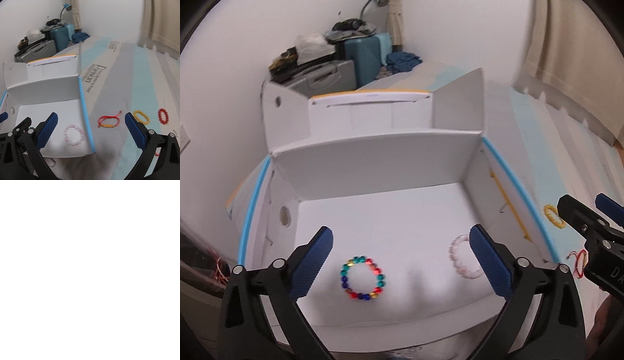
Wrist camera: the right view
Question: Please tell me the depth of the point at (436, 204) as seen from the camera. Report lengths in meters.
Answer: ~0.304 m.

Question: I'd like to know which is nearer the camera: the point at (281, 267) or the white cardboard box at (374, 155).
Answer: The point at (281, 267).

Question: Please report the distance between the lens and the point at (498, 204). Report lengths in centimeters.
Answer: ~23.3 cm.

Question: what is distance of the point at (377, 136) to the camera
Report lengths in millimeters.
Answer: ~226 mm.

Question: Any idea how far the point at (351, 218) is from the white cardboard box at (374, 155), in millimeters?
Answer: ~114 mm.

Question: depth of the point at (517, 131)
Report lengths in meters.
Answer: ~0.529 m.

